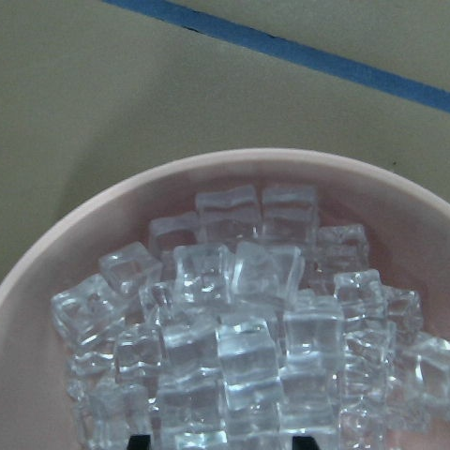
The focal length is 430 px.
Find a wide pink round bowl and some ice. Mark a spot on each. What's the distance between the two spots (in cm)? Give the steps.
Wide pink round bowl: pixel (10, 400), depth ≈ 16.6 cm
Ice: pixel (230, 213), depth ≈ 17.2 cm
Difference in the image plane ≈ 11.1 cm
Depth difference = 17.2 − 16.6 = 0.6 cm
Distance = √(difference in the image plane² + depth difference²) = √(11.1² + 0.6²) = 11.1 cm
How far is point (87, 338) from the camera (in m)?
0.188
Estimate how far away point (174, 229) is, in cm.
18.2
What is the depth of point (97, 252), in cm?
18.4
